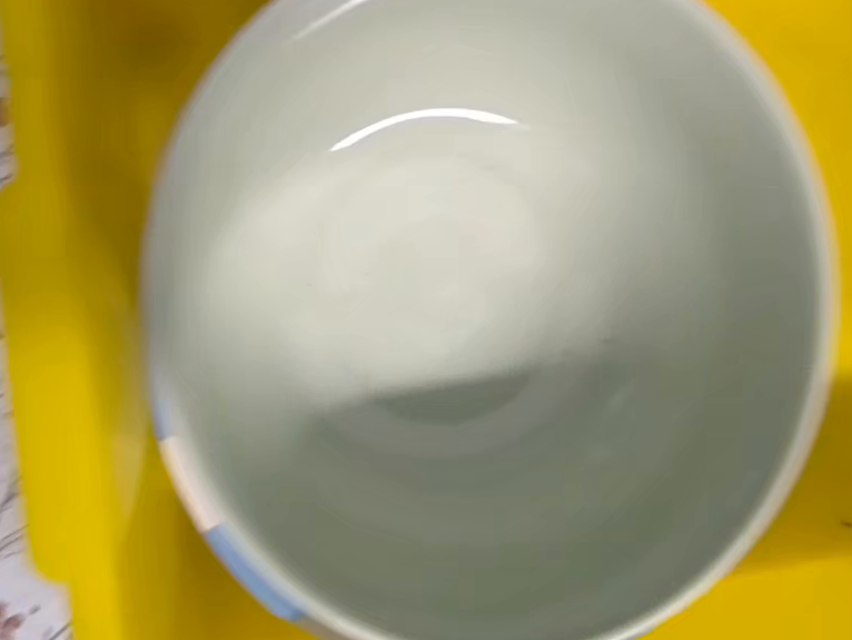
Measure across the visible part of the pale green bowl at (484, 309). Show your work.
True size ~ 15.5 cm
Opposite edges: (142, 311), (837, 292)
Apparent size = sqrt((837 - 142)**2 + (311 - 292)**2) = 695 px
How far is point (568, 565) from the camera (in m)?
0.186
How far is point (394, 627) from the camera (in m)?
0.166
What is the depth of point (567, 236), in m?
0.227
